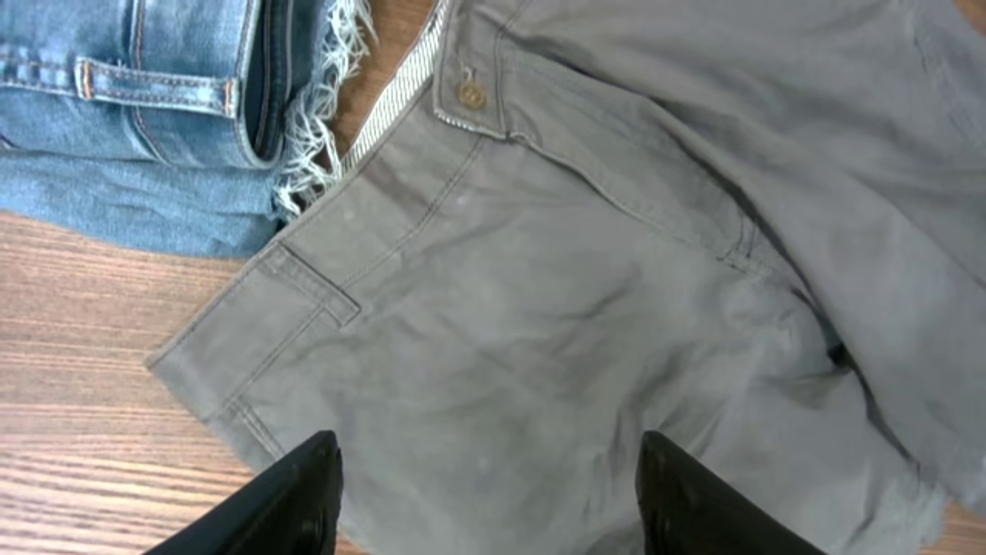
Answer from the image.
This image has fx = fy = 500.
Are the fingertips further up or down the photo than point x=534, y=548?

up

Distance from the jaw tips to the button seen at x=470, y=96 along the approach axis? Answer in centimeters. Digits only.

19.3

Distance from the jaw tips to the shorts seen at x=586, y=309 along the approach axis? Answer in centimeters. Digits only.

16.4

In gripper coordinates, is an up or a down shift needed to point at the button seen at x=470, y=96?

up

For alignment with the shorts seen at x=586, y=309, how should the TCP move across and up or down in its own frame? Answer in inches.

right by 1.9, then down by 2.4

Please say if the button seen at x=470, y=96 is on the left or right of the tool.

left

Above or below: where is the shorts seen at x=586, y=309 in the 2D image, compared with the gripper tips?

above

